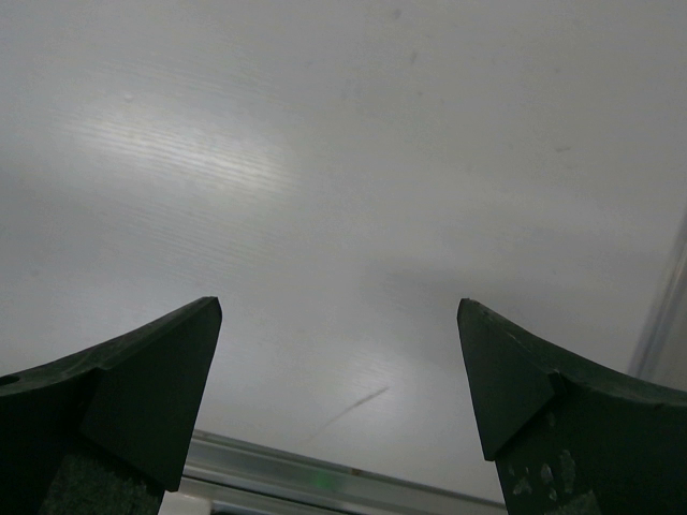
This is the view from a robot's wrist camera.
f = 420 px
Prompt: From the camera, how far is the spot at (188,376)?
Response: About 123 millimetres.

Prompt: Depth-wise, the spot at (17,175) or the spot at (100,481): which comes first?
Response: The spot at (100,481).

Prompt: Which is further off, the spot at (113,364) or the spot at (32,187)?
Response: The spot at (32,187).

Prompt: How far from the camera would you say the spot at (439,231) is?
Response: About 366 millimetres.

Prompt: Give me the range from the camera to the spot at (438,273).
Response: About 371 millimetres.

